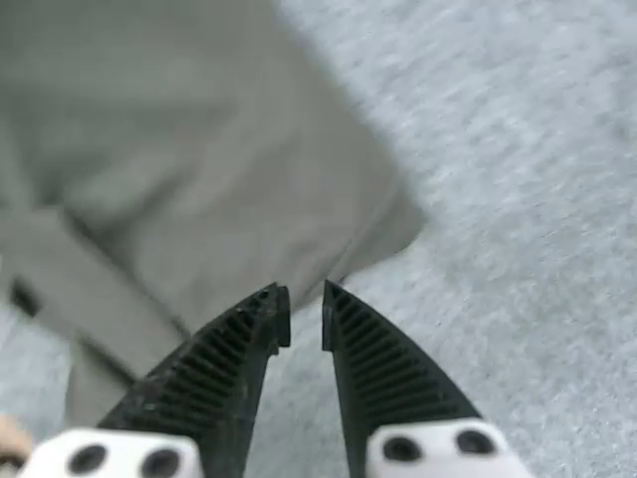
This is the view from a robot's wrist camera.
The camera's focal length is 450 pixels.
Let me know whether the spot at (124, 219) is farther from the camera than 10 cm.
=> Yep
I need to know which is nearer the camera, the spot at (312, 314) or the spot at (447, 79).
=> The spot at (447, 79)
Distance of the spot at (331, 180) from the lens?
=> 21.4 cm
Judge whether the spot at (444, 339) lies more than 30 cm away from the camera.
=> Nope
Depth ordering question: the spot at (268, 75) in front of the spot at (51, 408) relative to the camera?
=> Yep
